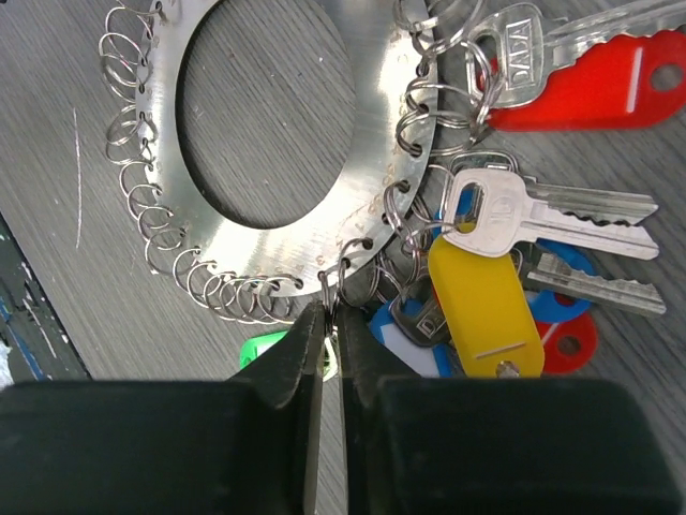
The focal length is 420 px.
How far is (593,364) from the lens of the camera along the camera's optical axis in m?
0.118

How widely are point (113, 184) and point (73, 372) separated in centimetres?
15.0

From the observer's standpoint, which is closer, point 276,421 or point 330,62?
point 276,421

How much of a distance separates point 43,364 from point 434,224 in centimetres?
31.7

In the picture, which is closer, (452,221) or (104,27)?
(452,221)

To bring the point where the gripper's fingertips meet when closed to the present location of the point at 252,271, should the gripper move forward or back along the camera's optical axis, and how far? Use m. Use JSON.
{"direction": "forward", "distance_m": 0.025}

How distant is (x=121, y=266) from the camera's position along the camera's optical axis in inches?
9.01

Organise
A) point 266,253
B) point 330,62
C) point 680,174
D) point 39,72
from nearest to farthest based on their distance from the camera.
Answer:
point 680,174 → point 330,62 → point 266,253 → point 39,72

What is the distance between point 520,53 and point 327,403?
5.50 inches

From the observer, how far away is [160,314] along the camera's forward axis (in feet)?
0.721

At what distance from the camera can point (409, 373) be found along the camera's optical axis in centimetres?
8.8

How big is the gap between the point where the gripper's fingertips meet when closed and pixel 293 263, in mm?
26

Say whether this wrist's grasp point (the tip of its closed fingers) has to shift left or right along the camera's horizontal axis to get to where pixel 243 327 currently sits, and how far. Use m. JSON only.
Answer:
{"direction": "left", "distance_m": 0.040}

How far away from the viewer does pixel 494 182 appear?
0.116 m

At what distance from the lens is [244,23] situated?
0.154 meters

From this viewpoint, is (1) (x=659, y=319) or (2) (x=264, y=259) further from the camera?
(2) (x=264, y=259)

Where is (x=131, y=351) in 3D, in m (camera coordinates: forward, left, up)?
(0.242, 0.119, -0.051)

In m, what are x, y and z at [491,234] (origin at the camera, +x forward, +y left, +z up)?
(0.113, -0.042, 0.008)

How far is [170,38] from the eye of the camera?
0.568ft

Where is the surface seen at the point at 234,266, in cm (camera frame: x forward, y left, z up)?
(17.9, 4.4, -0.2)

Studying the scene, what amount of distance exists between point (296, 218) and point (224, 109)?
53mm

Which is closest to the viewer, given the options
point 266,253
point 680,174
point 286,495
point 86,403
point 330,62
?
point 86,403

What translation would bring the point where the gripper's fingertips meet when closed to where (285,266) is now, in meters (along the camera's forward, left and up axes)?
(0.015, 0.018, 0.016)

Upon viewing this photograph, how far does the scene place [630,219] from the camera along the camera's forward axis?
0.347 feet

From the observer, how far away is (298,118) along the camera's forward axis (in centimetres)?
15.1

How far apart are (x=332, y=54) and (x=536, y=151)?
0.237 ft

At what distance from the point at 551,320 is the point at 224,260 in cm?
12.7
